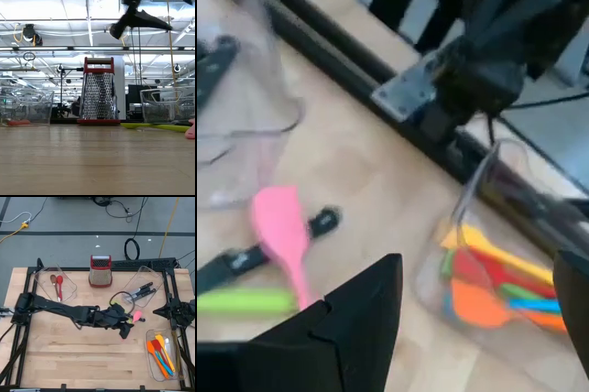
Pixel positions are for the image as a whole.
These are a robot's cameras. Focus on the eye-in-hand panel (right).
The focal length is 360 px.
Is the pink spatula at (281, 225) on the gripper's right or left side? left
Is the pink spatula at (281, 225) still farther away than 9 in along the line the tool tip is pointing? no
